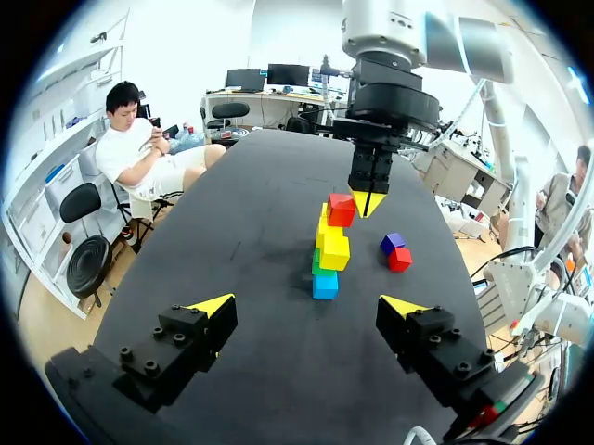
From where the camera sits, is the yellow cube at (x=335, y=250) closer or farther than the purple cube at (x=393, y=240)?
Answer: closer
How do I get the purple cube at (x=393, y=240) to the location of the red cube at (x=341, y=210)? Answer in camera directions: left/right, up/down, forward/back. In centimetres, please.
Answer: 11.6 left, 4.4 up, 9.9 back
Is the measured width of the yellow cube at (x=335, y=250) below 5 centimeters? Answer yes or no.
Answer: yes
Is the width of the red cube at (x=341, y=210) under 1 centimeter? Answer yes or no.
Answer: no
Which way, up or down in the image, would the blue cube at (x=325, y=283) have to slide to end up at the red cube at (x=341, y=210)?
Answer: up
